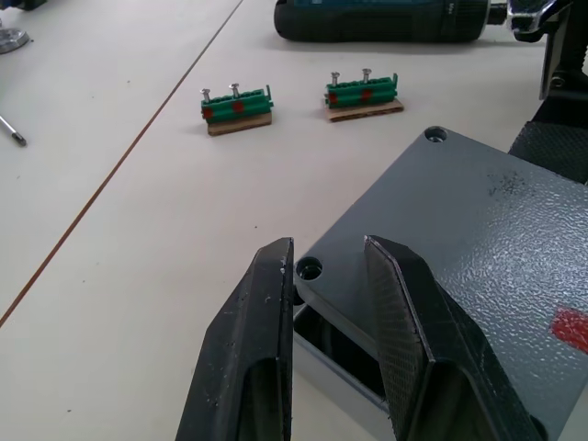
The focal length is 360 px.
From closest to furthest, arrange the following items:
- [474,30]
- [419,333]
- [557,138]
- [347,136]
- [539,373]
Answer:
[419,333] → [539,373] → [557,138] → [347,136] → [474,30]

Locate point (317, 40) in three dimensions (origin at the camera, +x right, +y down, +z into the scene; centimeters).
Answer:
(1.9, -15.3, 31.2)

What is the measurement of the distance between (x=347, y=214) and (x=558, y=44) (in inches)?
4.38

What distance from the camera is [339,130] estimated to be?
0.238 metres

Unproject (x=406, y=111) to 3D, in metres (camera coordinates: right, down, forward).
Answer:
(0.075, -0.073, 0.245)

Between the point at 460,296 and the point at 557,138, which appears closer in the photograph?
the point at 460,296

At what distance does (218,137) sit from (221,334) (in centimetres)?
19.9

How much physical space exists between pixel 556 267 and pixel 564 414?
0.038 meters

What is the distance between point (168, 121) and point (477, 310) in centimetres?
23.8

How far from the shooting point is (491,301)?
0.304 feet

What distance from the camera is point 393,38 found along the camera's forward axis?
0.979ft

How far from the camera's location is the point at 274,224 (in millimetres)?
193

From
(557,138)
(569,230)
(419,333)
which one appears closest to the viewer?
(419,333)

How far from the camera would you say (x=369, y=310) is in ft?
0.312

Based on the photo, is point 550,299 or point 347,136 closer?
point 550,299

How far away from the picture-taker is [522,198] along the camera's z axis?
11.3 cm

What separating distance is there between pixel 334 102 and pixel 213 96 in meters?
0.096

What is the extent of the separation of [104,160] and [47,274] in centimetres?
8.7

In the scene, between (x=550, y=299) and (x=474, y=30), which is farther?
(x=474, y=30)

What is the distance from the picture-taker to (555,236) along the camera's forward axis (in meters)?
0.104

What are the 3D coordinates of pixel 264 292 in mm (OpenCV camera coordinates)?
(-6, 14, 71)

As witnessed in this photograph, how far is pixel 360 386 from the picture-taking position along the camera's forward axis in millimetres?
103

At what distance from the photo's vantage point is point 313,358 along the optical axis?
4.55 inches
